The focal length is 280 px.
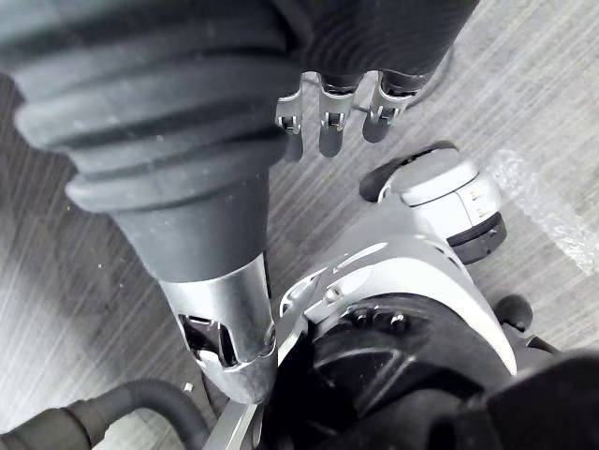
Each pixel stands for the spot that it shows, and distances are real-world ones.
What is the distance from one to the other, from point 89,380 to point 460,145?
1.53 m

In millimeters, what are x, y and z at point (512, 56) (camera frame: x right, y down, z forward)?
(375, -303, 478)

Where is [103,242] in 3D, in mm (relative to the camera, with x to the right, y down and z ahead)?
(-625, 26, 937)

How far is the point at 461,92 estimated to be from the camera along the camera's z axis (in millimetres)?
513

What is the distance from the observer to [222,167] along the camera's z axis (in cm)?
4.6

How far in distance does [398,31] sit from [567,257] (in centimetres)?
66.7

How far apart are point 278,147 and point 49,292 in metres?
1.49

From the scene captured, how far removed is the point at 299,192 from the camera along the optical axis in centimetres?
65.6

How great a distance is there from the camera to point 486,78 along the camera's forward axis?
0.50 meters

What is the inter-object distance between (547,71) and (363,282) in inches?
22.91

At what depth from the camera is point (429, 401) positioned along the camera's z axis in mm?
77

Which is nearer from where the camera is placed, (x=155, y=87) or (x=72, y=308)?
(x=155, y=87)

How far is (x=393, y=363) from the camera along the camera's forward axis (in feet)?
0.34

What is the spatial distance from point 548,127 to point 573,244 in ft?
0.71

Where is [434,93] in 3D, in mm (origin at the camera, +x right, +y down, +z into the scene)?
(265, -262, 528)

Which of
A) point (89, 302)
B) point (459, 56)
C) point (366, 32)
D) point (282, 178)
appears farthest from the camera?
point (89, 302)

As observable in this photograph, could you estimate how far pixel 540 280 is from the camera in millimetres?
539

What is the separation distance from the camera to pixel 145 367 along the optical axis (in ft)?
3.27

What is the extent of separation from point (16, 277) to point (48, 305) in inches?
9.39

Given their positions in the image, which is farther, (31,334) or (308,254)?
(31,334)

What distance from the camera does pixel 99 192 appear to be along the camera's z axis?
4.5 cm

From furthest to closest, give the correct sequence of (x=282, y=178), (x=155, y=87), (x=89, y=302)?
(x=89, y=302)
(x=282, y=178)
(x=155, y=87)

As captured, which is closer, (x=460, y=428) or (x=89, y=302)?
(x=460, y=428)
